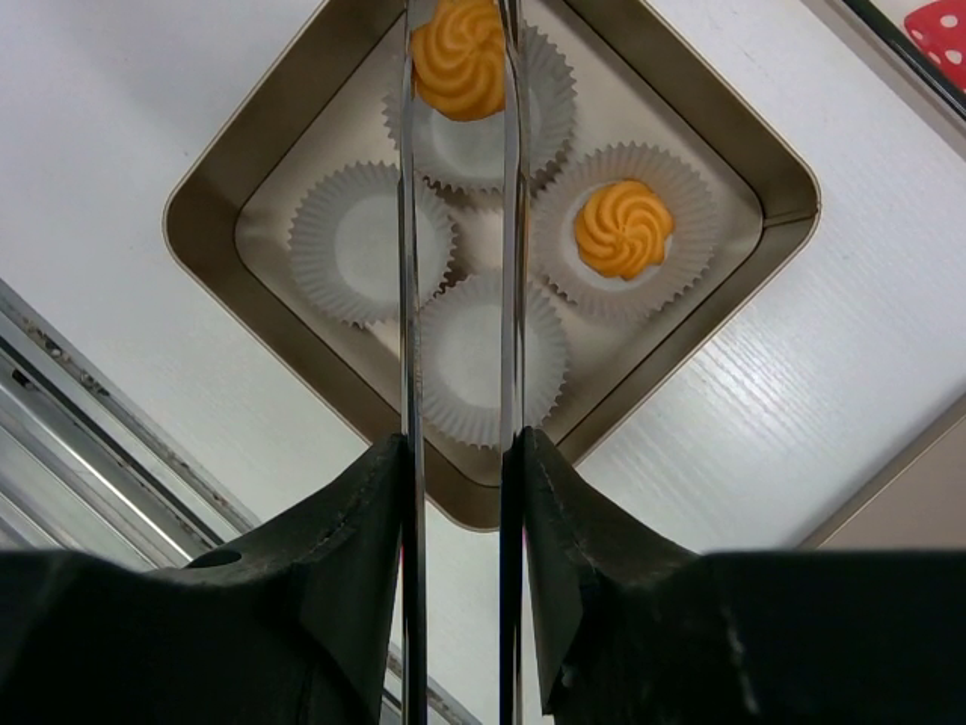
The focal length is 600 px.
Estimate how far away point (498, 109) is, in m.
0.206
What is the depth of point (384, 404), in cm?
28.0
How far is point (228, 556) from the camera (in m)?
0.074
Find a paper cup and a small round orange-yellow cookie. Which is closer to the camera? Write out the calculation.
Paper cup: at (343, 237), depth ~ 26.6 cm
Small round orange-yellow cookie: at (458, 49), depth ~ 19.5 cm
Comparison: 19.5 < 26.6
Closer: small round orange-yellow cookie
